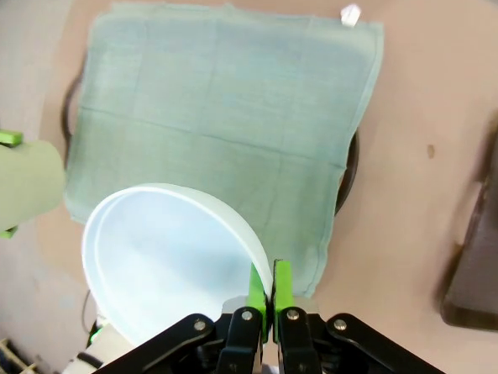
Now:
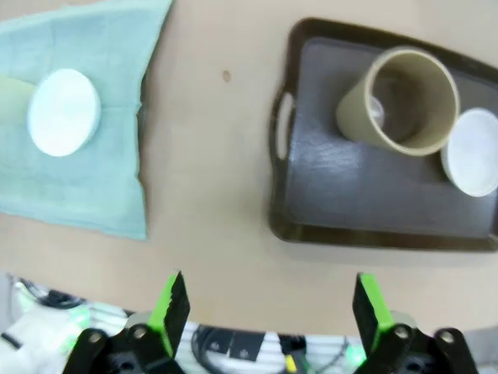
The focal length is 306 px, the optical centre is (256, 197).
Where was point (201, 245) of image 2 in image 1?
[360, 316]
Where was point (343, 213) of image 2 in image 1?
[494, 300]
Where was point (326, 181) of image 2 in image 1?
[490, 271]
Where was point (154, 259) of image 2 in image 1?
hidden
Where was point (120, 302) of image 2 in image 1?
hidden
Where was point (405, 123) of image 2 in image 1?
out of view
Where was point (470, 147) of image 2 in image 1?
out of view
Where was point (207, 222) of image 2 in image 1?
[375, 296]
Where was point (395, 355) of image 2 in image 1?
on the gripper
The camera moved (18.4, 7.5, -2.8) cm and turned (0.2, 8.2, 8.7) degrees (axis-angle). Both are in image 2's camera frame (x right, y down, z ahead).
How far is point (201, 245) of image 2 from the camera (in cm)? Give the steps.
Match in image 1: (360, 316)
Lens distortion: too large to triangulate
Depth by eye: about 41.6 cm
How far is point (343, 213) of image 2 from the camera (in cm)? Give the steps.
Match in image 1: (494, 300)
Lens distortion: too large to triangulate
Depth by eye: about 38.4 cm
